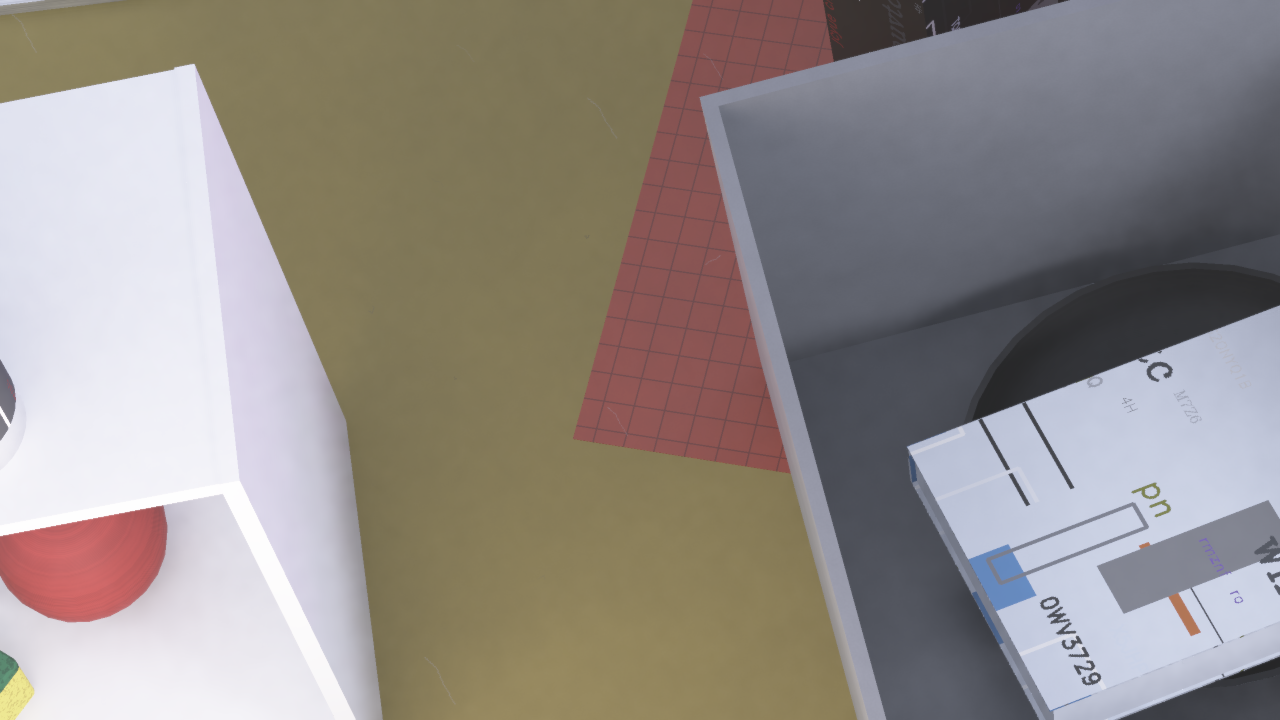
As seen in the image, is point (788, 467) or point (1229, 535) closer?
point (1229, 535)

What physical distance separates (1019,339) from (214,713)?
374 mm

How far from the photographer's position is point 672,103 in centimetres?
191.9

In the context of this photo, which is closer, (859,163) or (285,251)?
(859,163)

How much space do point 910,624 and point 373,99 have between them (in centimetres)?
36.5

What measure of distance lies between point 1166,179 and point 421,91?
36.0 cm

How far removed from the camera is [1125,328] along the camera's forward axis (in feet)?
5.92

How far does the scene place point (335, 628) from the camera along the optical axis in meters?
1.70

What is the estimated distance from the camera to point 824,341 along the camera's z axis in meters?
1.84

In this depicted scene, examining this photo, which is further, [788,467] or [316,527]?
[788,467]

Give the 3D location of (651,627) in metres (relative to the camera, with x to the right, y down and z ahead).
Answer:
(0.005, 0.113, 1.799)

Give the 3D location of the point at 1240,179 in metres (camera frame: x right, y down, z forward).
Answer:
(0.253, -0.076, 1.794)

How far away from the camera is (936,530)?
70.81 inches

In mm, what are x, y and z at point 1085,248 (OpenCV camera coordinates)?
(190, -48, 1816)

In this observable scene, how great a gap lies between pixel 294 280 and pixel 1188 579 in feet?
1.48

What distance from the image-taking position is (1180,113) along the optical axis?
173.7 centimetres

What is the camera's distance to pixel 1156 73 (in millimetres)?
1706

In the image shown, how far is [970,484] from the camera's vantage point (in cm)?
171.2

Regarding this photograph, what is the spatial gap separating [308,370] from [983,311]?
0.30m

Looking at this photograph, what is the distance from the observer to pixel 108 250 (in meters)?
1.57

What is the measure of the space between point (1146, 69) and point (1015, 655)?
9.45 inches
